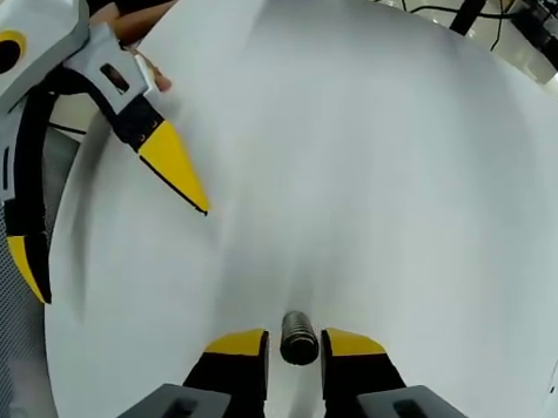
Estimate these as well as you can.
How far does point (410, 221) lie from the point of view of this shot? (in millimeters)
approximately 156 millimeters
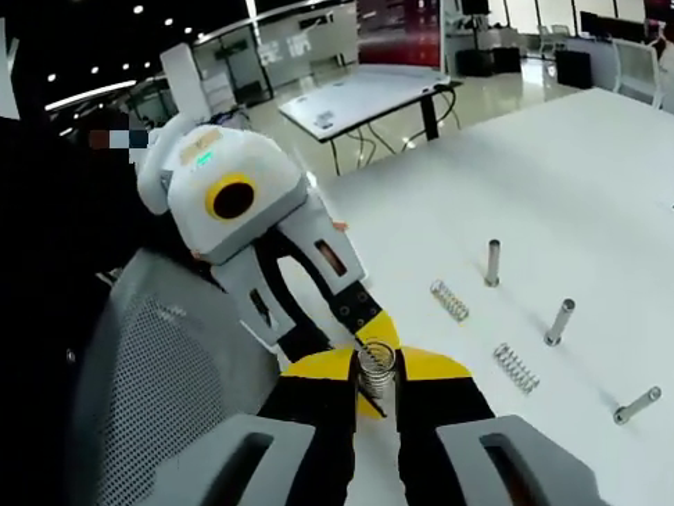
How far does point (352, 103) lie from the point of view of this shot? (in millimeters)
approximately 464 millimeters
